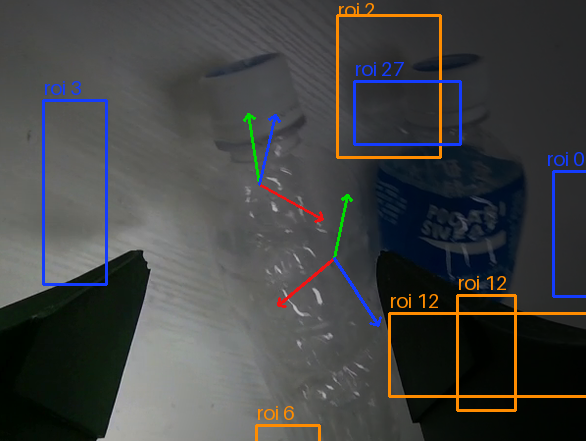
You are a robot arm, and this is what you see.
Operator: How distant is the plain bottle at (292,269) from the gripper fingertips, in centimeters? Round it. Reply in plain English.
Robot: The plain bottle at (292,269) lies roughly 5 cm from the fingertips.
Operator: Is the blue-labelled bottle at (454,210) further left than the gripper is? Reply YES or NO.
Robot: NO
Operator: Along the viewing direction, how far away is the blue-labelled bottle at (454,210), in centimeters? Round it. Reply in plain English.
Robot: The camera sees the blue-labelled bottle at (454,210) at a depth of 15 cm.
